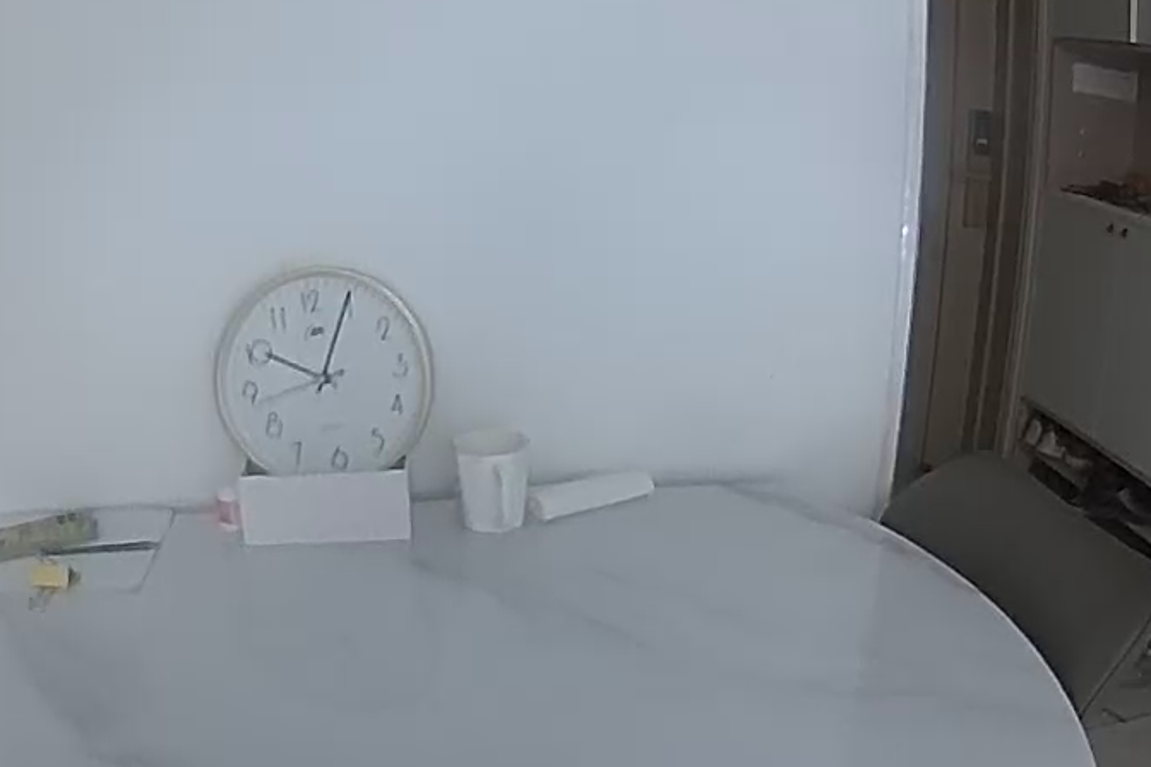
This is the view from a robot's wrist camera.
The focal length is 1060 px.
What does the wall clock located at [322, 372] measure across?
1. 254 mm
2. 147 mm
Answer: 1. 254 mm
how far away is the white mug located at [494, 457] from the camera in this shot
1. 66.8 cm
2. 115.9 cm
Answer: 2. 115.9 cm
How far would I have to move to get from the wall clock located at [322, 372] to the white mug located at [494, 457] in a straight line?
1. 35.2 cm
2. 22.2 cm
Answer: 2. 22.2 cm
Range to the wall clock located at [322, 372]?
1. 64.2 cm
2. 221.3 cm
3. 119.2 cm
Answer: 3. 119.2 cm
